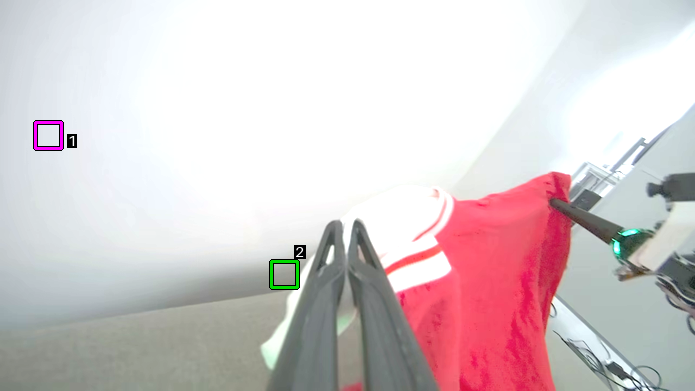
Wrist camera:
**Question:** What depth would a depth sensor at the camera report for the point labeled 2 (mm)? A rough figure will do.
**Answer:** 517

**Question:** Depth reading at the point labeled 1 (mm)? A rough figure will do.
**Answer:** 236

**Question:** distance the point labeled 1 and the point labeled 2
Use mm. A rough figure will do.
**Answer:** 390

